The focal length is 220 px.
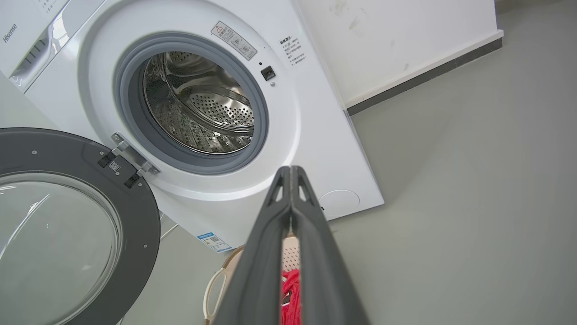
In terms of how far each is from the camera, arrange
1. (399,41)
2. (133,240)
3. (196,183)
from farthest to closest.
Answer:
(399,41), (196,183), (133,240)

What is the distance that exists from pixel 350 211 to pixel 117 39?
26.28 inches

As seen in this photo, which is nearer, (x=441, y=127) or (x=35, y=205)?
(x=35, y=205)

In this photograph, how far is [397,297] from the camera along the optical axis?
18.45 inches

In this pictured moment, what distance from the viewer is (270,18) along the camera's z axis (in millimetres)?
362

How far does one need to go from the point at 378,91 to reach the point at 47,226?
3.759ft

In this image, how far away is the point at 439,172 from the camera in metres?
0.629

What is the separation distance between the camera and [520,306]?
357 millimetres

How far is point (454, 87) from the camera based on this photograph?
0.850m

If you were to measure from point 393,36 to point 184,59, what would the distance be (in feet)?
2.656

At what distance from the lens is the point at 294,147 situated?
1.709ft

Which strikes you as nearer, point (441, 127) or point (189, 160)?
point (189, 160)

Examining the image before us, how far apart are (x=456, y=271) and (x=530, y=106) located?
559 mm

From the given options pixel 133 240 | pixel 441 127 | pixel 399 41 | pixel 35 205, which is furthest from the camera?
pixel 399 41

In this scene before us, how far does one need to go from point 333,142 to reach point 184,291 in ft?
2.556

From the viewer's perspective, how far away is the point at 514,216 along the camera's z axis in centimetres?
45.8

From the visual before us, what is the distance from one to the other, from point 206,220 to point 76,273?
0.318 metres

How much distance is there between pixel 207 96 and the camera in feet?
2.816

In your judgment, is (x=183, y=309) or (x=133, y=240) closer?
(x=133, y=240)

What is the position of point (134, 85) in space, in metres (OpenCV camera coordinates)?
(-0.336, -0.164, 0.487)

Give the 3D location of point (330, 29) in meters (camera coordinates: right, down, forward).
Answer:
(0.177, -0.519, 0.886)

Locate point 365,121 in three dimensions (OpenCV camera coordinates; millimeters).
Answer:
(356, -168, 992)

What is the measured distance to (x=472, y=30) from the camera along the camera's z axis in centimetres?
84.8
